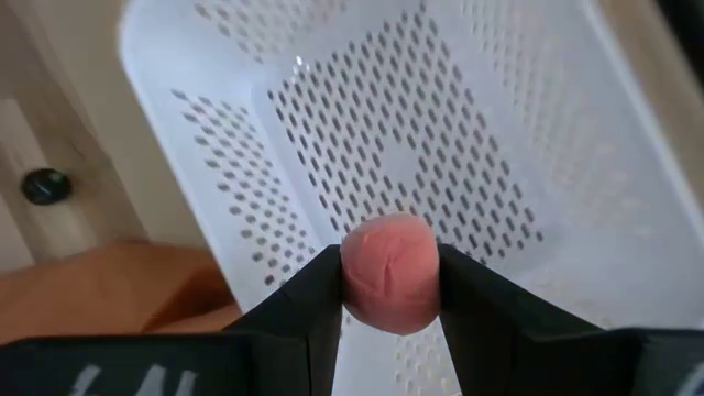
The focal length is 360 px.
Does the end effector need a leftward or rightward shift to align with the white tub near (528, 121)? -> Right.
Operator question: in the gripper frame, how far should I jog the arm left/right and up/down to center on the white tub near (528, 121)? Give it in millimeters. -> Right by 76mm and up by 29mm.
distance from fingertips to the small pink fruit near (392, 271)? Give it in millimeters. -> 22mm.
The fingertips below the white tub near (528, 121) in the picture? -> Yes.
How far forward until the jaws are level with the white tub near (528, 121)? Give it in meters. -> 0.089m.
